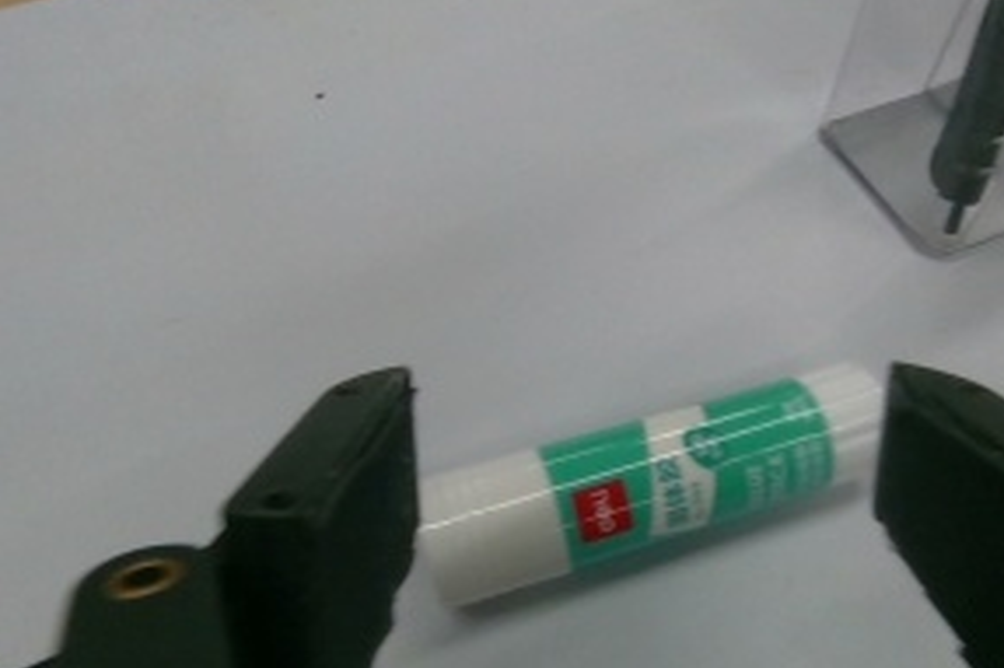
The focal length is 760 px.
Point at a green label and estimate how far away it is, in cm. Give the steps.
Pixel: (701, 466)
Edge pixels: (557, 508), (827, 433)
Span in the image = sqrt((827 - 557)^2 + (508 - 433)^2) = 280 px
Actual span: about 5.6 cm
Depth = focal length * actual span / span in the image = 760 * 5.6 / 280 = 15.2 cm
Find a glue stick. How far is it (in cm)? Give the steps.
Pixel: (550, 508)
Edge pixels: (637, 421), (670, 536)
Span in the image = sqrt((670 - 637)^2 + (536 - 421)^2) = 120 px
Actual span: about 2.3 cm
Depth = focal length * actual span / span in the image = 760 * 2.3 / 120 = 14.6 cm
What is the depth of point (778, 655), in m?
0.153
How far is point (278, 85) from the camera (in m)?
0.240
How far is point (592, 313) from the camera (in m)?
0.196
